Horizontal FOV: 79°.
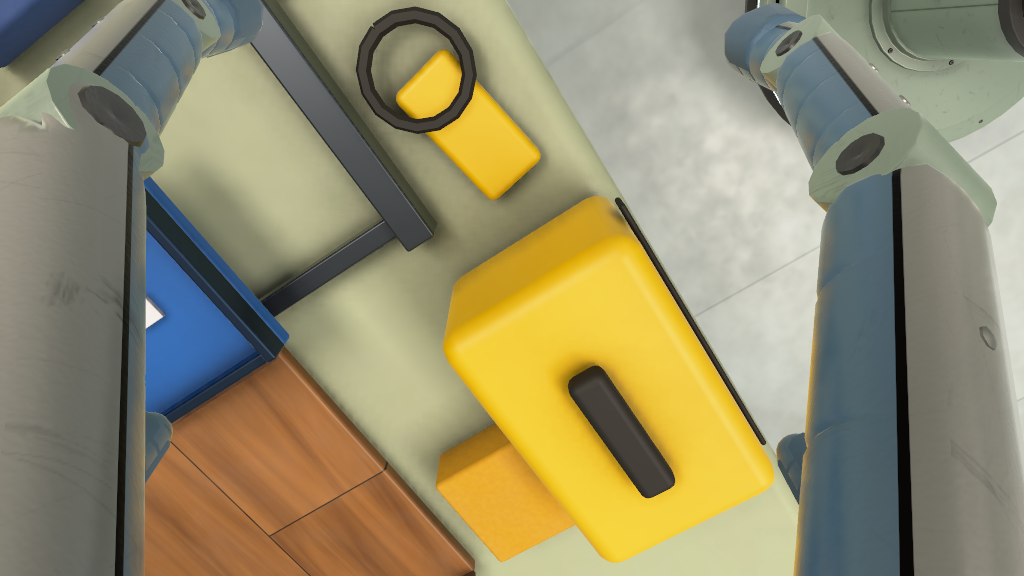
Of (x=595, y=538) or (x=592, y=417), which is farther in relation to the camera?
(x=595, y=538)

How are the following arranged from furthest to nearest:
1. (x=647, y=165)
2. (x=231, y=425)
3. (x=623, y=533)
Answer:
(x=647, y=165) → (x=231, y=425) → (x=623, y=533)

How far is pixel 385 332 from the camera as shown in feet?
1.65

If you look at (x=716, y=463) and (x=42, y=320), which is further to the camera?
(x=716, y=463)

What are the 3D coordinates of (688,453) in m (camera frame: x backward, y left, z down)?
(-0.407, -0.116, 0.108)

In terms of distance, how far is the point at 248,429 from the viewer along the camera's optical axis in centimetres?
51.6

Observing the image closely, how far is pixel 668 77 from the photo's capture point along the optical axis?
1.14 meters

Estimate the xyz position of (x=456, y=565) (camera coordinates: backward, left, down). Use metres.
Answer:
(-0.576, 0.051, 0.257)

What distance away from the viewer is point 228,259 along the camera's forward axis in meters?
0.48

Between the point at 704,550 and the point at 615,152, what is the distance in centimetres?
78.2

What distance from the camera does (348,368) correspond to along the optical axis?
0.51 metres

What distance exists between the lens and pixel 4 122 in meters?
0.06

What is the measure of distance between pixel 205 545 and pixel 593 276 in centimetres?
45.0

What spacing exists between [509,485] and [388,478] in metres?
0.11

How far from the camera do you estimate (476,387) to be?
0.39 metres

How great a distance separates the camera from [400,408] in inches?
20.84

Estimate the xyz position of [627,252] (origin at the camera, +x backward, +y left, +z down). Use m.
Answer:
(-0.357, -0.066, -0.020)

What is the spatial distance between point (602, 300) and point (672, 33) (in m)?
0.91

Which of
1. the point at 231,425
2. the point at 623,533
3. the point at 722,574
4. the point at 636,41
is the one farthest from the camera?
the point at 636,41

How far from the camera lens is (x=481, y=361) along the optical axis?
0.38 meters

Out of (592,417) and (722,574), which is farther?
(722,574)

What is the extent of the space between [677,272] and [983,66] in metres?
0.59

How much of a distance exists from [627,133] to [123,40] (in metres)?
1.16
